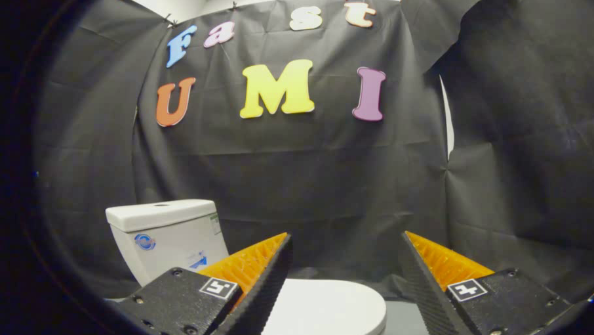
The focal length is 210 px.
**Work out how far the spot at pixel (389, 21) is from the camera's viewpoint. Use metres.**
about 0.828m

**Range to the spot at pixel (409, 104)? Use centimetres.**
about 82.3cm

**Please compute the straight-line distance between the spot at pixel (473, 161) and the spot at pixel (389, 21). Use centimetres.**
about 99.0cm

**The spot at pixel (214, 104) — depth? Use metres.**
about 1.038m

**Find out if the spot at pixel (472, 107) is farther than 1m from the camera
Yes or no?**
no

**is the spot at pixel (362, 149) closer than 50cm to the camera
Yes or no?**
no

